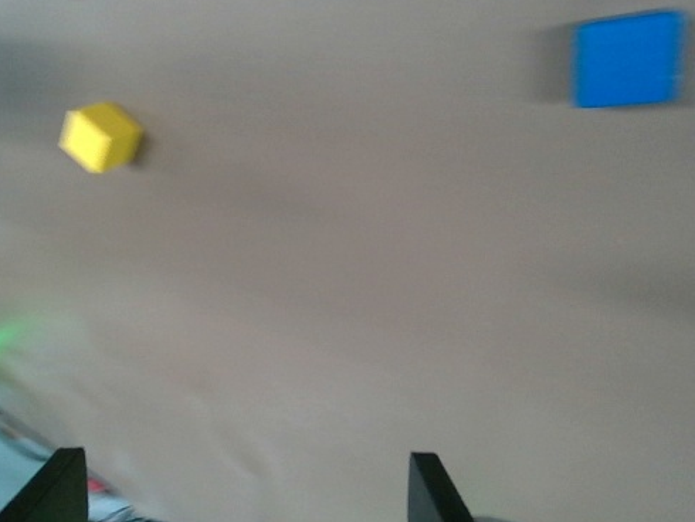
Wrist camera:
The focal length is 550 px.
Which gripper-frame move puts the fingers right at the block at (624, 56)? Answer in a sentence.
I'd say 8.2 inches right, 6.4 inches up and 6.8 inches forward.

